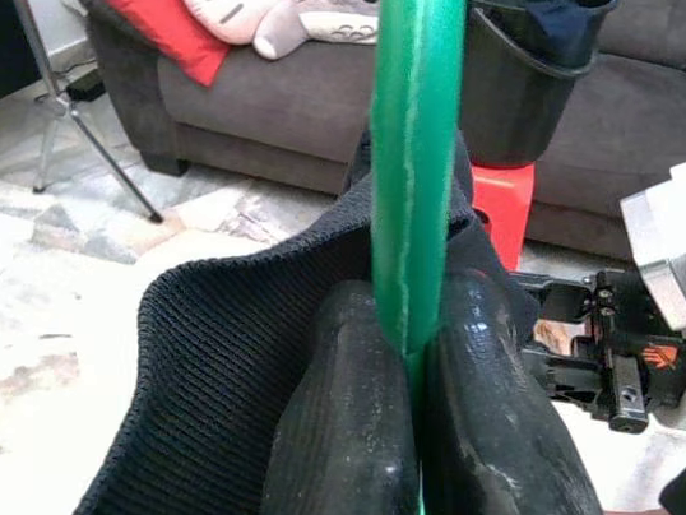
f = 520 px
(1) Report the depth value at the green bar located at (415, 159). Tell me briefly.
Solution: Approximately 6.1 centimeters.
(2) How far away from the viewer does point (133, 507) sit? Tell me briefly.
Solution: 7.4 centimeters.
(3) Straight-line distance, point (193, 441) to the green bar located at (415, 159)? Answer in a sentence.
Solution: They're about 5.6 centimeters apart.
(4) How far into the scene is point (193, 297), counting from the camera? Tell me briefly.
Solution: Somewhere near 8.7 centimeters.
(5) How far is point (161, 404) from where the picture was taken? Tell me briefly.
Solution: Somewhere near 8.1 centimeters.
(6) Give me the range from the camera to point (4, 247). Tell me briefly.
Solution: Close to 123.5 centimeters.
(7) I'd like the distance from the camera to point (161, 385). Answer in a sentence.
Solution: Its depth is about 8.2 centimeters.
